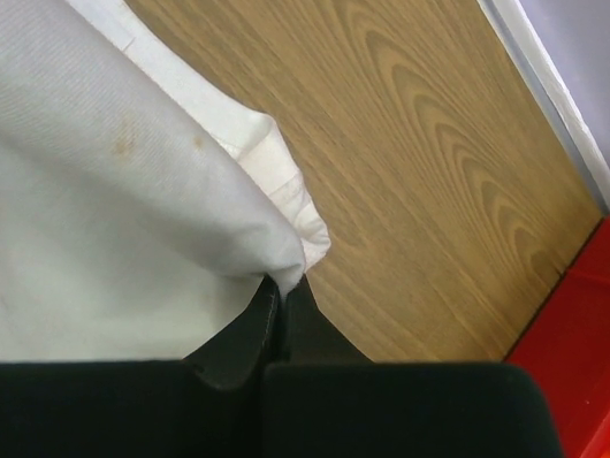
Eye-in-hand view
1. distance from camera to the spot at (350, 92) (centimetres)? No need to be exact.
22 cm or so.
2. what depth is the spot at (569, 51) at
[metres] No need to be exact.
The camera is 0.26 m from the spot at (569, 51).
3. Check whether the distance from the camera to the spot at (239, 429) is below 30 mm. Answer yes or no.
no
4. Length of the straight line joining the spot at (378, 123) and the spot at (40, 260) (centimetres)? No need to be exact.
Around 16 cm.
